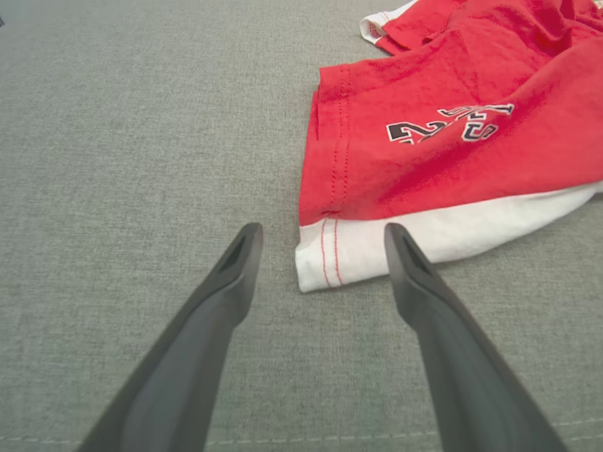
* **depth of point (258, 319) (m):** 0.126
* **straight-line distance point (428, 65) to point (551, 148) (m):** 0.088
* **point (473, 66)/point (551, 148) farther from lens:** point (473, 66)
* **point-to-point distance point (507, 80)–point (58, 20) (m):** 0.367
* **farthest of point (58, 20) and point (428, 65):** point (58, 20)
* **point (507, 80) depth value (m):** 0.174
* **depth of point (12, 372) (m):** 0.115
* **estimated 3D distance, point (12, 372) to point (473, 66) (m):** 0.273
